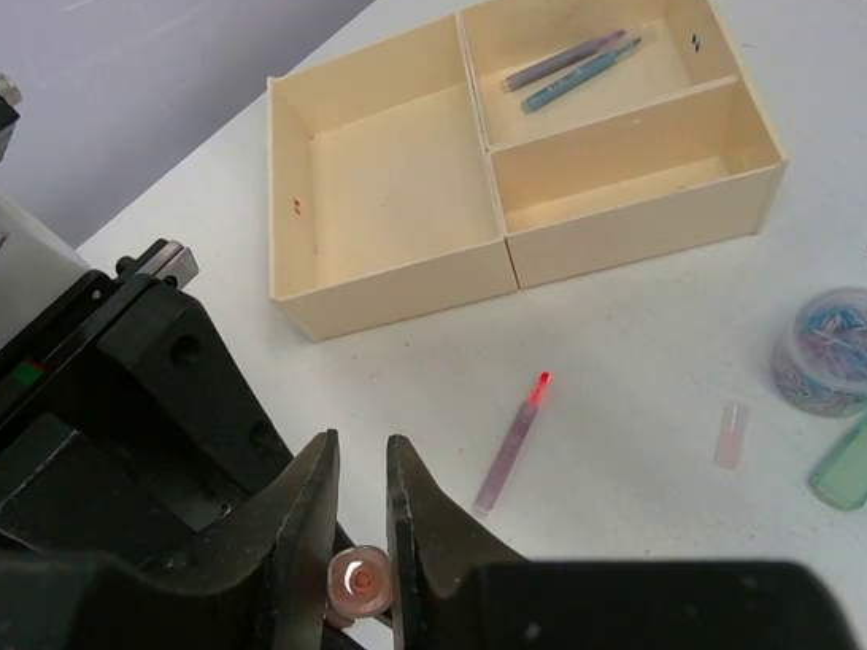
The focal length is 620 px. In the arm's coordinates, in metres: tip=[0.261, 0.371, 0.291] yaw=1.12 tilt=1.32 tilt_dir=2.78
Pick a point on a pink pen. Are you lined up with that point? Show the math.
Pink pen: pixel (500, 471)
Spot straight below the gripper: (518, 577)
Offset right in the image ≈ -0.005 m
Offset up in the image ≈ 0.066 m
Image right, in the arm's axes = (cos(yaw), sin(yaw)) = (cos(1.12), sin(1.12)) = (0.436, 0.900)
Image up, in the arm's axes = (-sin(yaw), cos(yaw)) = (-0.900, 0.436)
Move = offset right × image right + offset up × image up = -0.005 × (0.436, 0.900) + 0.066 × (-0.900, 0.436) = (-0.062, 0.024) m
New position = tip + move = (0.261, 0.371) + (-0.062, 0.024) = (0.199, 0.395) m
Length of the move = √((-0.062)² + 0.024²) = 0.066 m
Lined up (within 0.02 m)? 0.066 ≥ 0.02, so no
